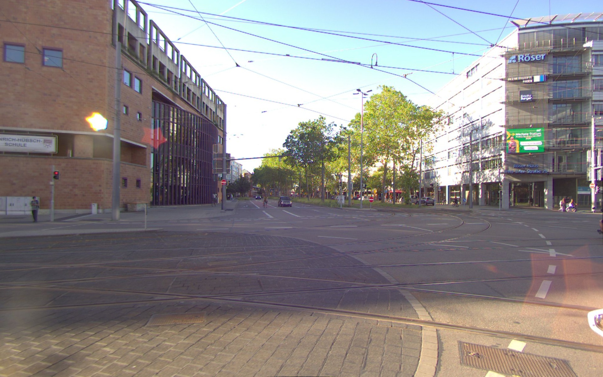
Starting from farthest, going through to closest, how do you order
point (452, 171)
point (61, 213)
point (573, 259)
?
point (452, 171), point (61, 213), point (573, 259)

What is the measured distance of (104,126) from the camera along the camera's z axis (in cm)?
2631

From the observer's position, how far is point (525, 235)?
39.7 feet

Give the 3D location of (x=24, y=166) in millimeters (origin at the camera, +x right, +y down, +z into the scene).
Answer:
(-22259, -1831, 24642)

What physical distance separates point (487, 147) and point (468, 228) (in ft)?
136

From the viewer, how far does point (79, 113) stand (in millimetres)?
25726

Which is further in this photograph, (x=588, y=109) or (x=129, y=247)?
(x=588, y=109)

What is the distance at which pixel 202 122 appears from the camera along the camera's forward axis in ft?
141

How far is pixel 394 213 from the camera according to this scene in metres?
25.4

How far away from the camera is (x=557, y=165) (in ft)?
139

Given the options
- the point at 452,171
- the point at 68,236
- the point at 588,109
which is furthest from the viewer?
the point at 452,171

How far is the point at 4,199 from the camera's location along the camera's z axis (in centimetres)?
2395

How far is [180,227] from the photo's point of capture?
13128mm

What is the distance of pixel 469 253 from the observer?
8188mm

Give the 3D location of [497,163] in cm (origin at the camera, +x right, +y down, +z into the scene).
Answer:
(2920, -399, 4652)

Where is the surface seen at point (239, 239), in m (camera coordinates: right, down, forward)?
(-2.09, 1.53, 10.14)

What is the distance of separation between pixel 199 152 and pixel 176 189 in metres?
6.67

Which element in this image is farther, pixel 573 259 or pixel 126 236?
pixel 126 236

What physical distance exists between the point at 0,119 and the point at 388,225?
30147mm

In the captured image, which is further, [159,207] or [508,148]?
[508,148]

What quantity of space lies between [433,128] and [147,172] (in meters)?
37.9

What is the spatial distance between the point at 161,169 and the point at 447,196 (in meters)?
53.3

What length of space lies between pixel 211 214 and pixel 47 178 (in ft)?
44.4
